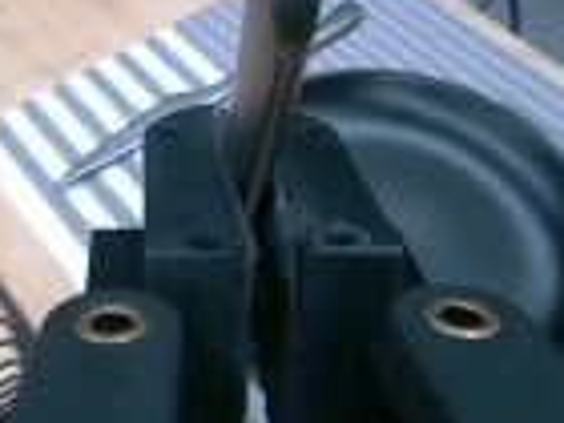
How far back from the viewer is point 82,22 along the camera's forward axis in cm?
55.1

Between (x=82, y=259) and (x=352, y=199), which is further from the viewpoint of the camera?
(x=82, y=259)

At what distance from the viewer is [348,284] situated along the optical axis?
79 millimetres

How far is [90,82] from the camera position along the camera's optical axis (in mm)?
520

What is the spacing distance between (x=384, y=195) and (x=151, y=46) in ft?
0.58

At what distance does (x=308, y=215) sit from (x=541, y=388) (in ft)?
0.09

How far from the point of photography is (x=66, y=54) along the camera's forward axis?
53.4 cm

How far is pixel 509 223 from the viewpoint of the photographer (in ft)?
1.53

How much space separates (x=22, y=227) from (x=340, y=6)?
25.1 centimetres

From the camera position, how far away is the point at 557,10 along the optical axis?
156.1 centimetres

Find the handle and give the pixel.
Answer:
(279, 38)

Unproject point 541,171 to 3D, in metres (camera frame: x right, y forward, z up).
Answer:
(0.131, 0.472, 0.022)

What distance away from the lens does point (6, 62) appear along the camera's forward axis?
52.6 centimetres

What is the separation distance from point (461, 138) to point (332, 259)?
424mm

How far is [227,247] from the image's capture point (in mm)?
78

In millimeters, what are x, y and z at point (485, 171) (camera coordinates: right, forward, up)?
(105, 483, 23)

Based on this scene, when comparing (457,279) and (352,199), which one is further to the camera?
(457,279)
